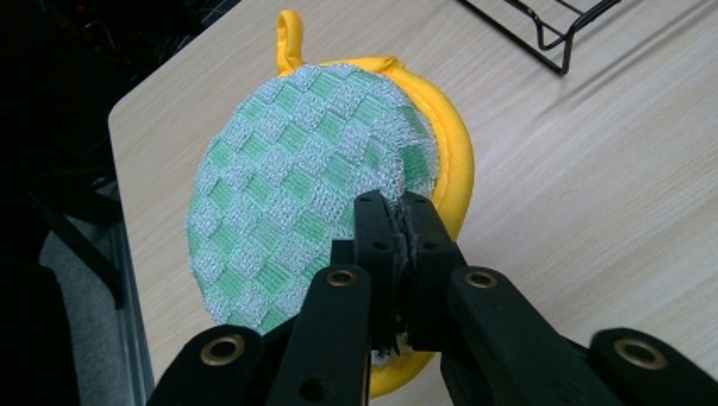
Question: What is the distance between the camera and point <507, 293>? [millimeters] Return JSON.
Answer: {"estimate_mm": 68}

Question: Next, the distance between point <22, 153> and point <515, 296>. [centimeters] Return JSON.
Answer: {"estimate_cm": 154.6}

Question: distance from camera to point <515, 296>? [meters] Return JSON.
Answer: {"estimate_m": 0.067}

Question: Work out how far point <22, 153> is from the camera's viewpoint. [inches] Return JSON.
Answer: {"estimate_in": 45.3}

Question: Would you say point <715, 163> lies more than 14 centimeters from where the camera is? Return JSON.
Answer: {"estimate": true}

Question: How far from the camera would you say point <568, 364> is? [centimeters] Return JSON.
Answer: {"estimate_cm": 5.1}

